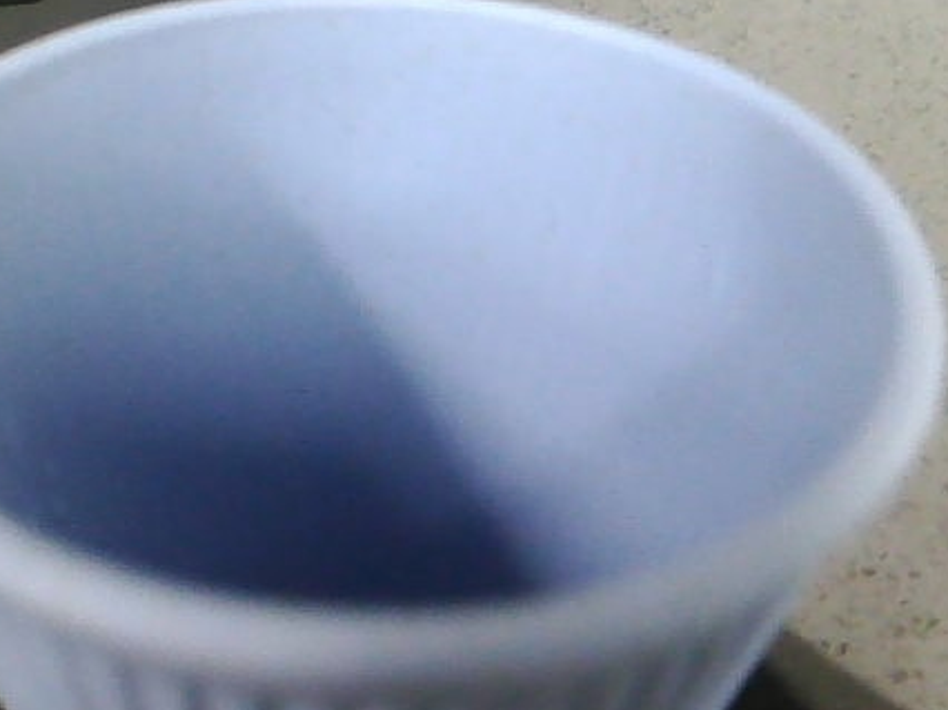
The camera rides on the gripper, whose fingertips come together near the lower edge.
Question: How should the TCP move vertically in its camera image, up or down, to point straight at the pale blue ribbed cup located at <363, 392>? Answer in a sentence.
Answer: The gripper, to aim squarely at the pale blue ribbed cup located at <363, 392>, must move in the image up.

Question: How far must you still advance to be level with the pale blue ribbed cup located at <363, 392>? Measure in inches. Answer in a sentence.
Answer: The pale blue ribbed cup located at <363, 392> lies ahead of the gripper tips, along the gripper axis, by 1.4in.

